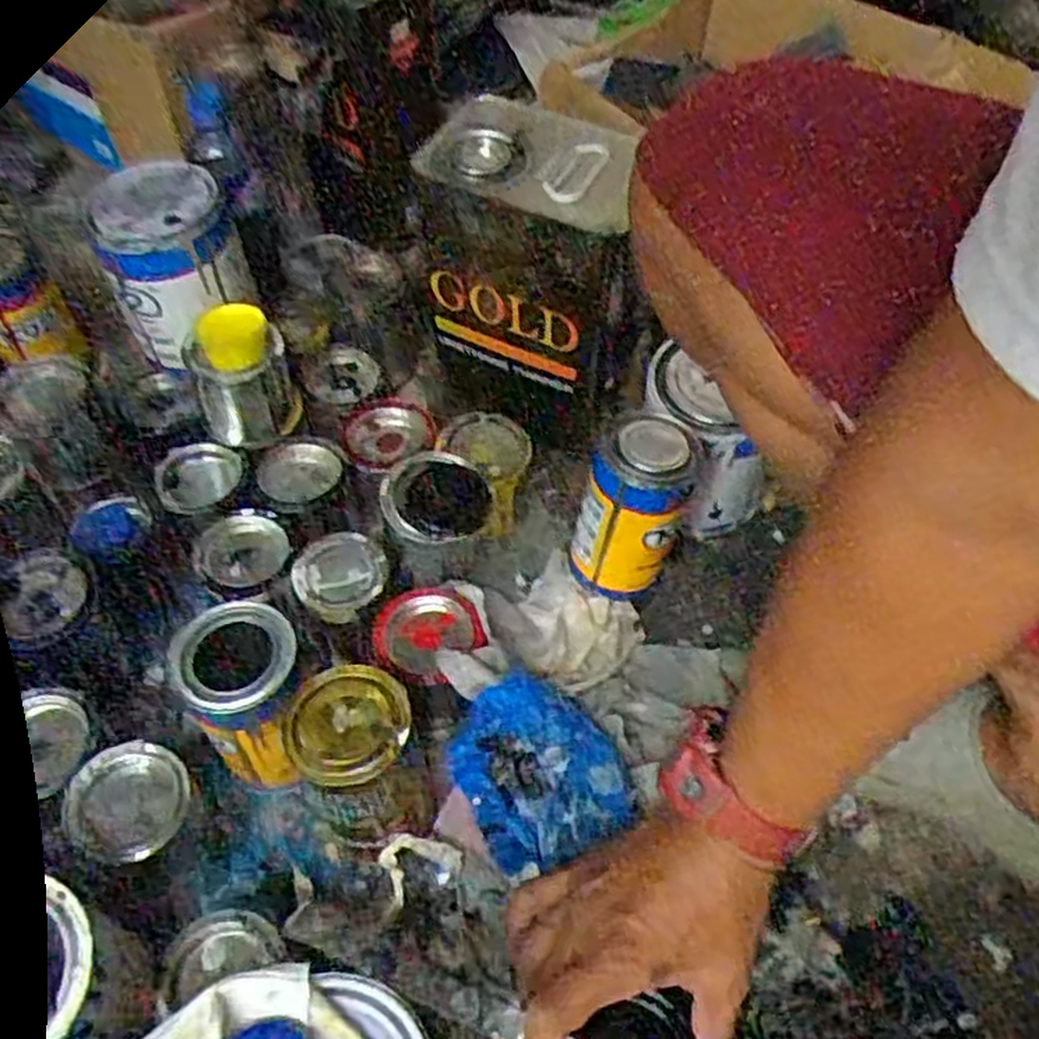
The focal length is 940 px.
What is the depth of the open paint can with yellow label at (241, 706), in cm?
60.9
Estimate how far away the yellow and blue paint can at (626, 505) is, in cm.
68.5
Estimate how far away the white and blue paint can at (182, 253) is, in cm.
73.7
